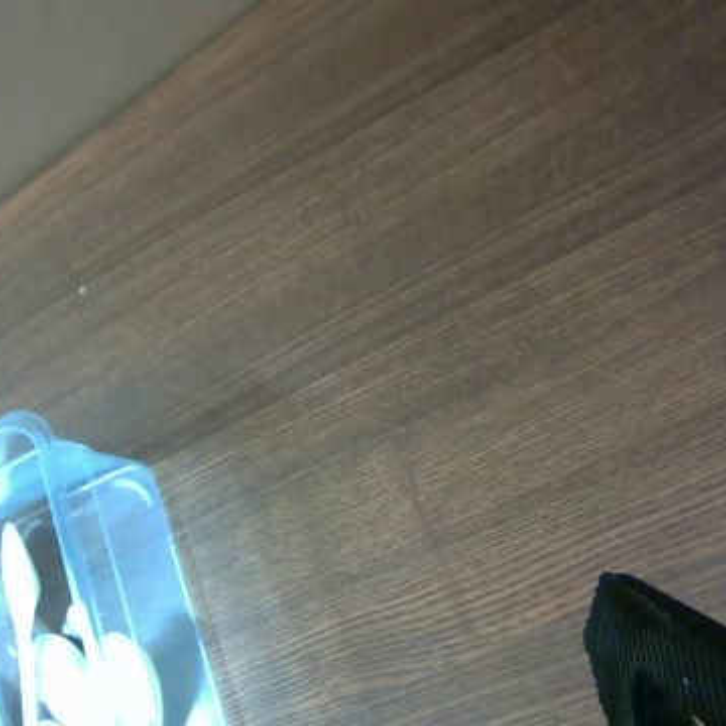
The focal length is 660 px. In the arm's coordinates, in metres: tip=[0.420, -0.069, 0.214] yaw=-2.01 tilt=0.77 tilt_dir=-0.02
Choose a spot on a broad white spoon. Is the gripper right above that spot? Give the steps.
Broad white spoon: at (15, 557)
Going straight down, the gripper lands at: (453, 559)
Offset right in the image ≈ -0.250 m
Offset up in the image ≈ -0.005 m
Image right, in the arm's axes = (cos(yaw), sin(yaw)) = (cos(-2.01), sin(-2.01)) = (-0.425, -0.905)
Image up, in the arm's axes = (-sin(yaw), cos(yaw)) = (0.905, -0.425)
Move = offset right * image right + offset up * image up = -0.250 * (-0.425, -0.905) + (-0.005) * (0.905, -0.425) = (0.102, 0.228) m
Goal = tip + move = (0.420, -0.069) + (0.102, 0.228) = (0.522, 0.159) m
Length of the move = sqrt(0.102^2 + 0.228^2) = 0.250 m
Lined up (within 0.02 m)? 0.250 >= 0.02, so no
